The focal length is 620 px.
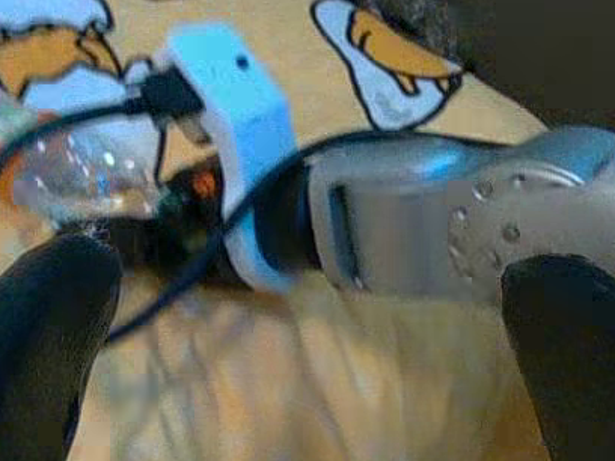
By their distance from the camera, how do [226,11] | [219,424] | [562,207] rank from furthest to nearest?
[226,11], [219,424], [562,207]

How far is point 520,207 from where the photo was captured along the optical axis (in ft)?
0.636

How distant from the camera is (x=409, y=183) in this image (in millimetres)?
220

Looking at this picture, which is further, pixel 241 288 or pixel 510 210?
pixel 241 288

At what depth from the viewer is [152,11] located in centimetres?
49.3

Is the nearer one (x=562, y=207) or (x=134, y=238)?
(x=562, y=207)

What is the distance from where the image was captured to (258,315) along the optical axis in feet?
0.883

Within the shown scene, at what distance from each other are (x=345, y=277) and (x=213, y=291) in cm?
5.9

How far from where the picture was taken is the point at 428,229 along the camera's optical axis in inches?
8.62

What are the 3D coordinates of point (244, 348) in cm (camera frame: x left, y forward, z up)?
(2.7, 26.2, -5.0)

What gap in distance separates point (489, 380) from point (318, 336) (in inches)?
4.17

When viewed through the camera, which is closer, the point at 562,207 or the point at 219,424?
the point at 562,207

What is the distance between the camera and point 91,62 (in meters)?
0.435

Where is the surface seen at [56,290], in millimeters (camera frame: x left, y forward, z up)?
(33, 79, -8)

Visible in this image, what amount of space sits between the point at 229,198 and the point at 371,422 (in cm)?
11.7

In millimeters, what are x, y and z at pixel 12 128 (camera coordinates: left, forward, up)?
(152, 307, 52)

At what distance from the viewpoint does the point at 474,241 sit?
0.683ft

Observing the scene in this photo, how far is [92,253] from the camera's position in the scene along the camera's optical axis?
92 millimetres

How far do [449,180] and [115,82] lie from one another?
29.9 centimetres

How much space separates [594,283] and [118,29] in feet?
1.493

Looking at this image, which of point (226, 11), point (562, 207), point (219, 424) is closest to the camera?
point (562, 207)

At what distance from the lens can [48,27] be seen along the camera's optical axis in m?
0.454

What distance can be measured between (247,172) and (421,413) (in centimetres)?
13.9
